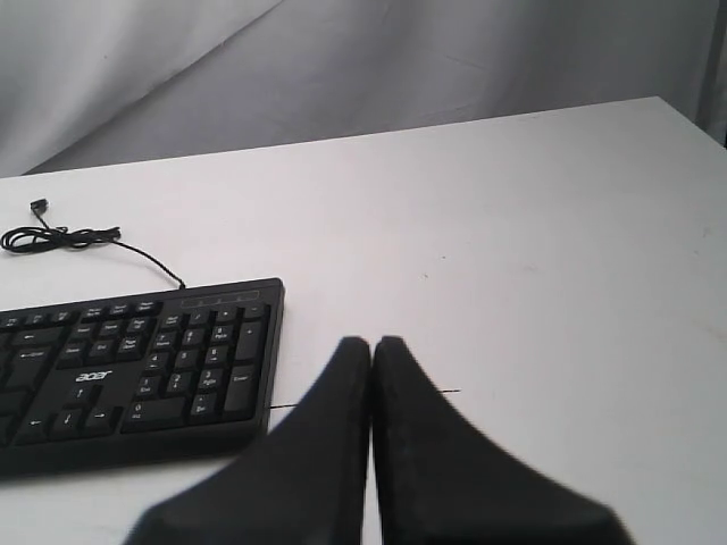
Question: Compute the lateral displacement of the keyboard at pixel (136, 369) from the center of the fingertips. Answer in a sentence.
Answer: The horizontal offset in the image from the tool tip to the keyboard at pixel (136, 369) is 0.142 meters left.

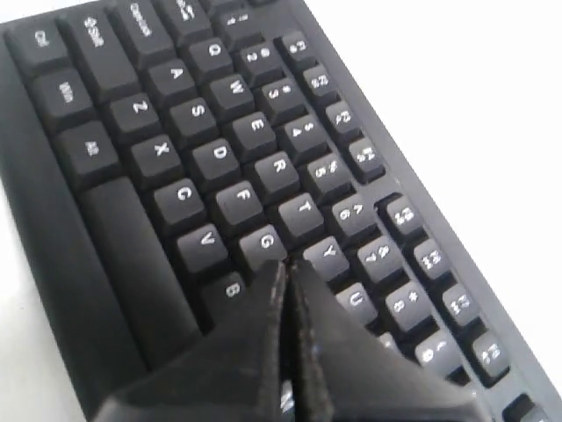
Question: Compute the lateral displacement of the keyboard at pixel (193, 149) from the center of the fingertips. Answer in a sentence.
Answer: The horizontal offset in the image from the tool tip to the keyboard at pixel (193, 149) is 0.033 meters left.

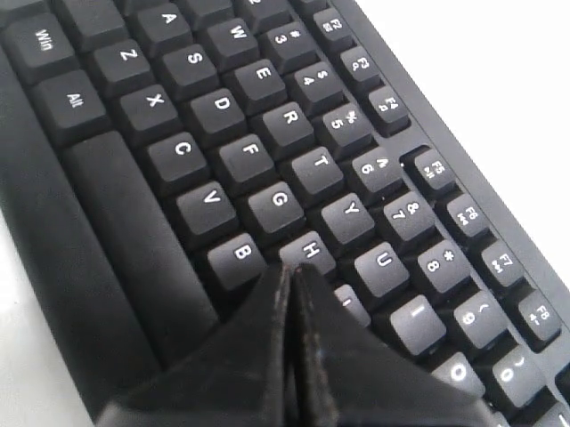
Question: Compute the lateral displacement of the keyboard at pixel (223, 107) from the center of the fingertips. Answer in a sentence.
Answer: The horizontal offset in the image from the tool tip to the keyboard at pixel (223, 107) is 0.021 meters left.

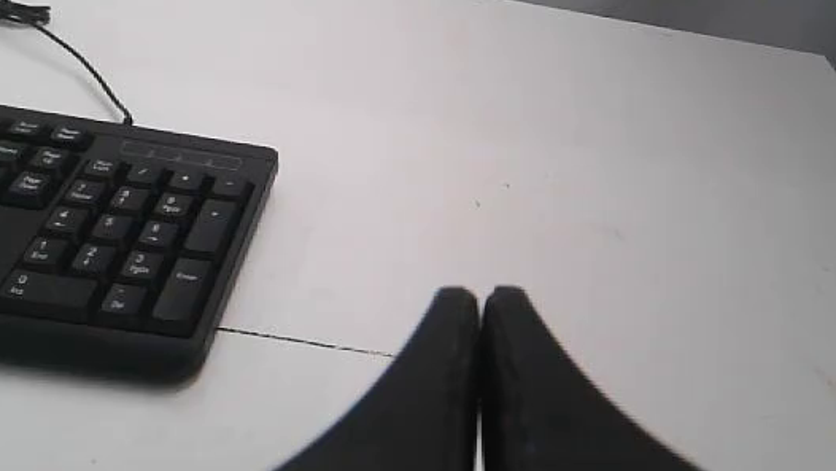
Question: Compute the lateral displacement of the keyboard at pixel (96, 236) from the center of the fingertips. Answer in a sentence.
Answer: The horizontal offset in the image from the tool tip to the keyboard at pixel (96, 236) is 0.154 meters left.

